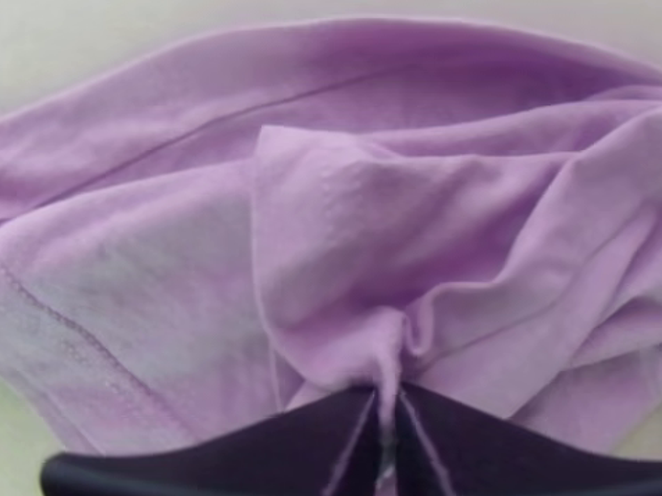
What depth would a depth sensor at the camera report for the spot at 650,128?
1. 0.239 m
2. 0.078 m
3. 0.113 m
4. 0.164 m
3
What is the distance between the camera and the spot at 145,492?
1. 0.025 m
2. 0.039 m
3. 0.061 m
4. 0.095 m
2
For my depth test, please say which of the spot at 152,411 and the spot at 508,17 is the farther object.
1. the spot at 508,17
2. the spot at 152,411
1
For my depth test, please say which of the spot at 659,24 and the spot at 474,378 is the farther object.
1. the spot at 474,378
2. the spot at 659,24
2
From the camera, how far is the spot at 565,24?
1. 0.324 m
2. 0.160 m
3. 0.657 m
2
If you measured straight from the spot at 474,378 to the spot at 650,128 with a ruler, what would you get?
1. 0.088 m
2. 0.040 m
1
